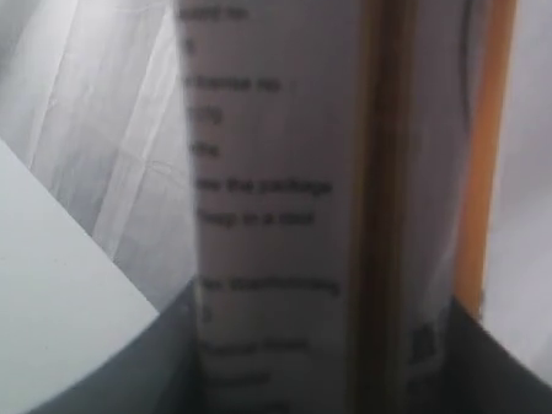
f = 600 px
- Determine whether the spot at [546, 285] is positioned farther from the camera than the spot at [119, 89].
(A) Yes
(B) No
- B
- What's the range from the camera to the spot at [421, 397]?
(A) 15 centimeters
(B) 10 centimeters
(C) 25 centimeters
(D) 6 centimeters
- B
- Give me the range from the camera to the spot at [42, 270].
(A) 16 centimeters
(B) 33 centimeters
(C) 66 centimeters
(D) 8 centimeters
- C
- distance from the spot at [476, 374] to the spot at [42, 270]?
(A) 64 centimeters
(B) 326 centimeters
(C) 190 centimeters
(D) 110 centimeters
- A
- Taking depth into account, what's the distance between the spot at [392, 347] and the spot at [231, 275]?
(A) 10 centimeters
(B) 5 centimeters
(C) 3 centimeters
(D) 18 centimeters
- C
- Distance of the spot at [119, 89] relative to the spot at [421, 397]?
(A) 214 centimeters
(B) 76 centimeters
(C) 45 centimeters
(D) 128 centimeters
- B
